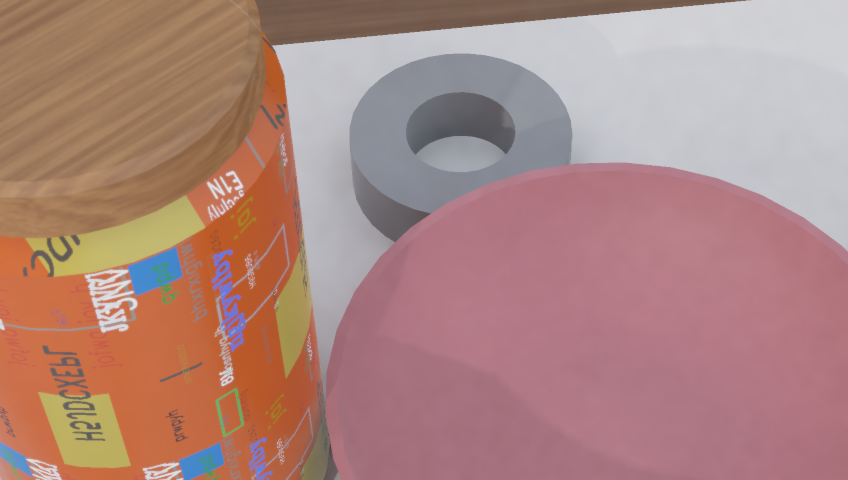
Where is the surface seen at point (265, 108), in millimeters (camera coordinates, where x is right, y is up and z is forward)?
(-31, 26, 312)

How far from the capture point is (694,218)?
0.436m

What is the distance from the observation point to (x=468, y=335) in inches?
16.99

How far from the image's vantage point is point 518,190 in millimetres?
433

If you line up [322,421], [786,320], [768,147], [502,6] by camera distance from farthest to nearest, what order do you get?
1. [502,6]
2. [768,147]
3. [786,320]
4. [322,421]

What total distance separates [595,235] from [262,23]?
1.278 ft

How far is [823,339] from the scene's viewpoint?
0.418 m

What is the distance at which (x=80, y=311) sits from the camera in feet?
0.983

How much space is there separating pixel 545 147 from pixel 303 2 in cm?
34.9

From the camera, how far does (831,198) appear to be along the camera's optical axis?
0.473 meters

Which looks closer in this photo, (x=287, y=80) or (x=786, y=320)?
(x=786, y=320)

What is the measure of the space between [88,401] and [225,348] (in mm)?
29

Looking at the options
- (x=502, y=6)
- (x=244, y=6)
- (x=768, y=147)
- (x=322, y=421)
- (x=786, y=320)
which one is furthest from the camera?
(x=502, y=6)

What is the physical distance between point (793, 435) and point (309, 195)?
15.8 cm

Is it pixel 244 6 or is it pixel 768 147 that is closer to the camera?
pixel 244 6

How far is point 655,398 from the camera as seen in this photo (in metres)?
0.425

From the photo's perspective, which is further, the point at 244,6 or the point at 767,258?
the point at 767,258

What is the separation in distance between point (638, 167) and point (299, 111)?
0.390 ft

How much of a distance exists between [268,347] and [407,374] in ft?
0.274

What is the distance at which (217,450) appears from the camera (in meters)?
0.349

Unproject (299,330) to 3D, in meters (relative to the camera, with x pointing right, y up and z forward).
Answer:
(-0.028, -0.020, 0.355)

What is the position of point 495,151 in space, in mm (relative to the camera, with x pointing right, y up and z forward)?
(22, 27, 488)

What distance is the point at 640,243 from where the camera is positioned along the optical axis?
0.441 metres
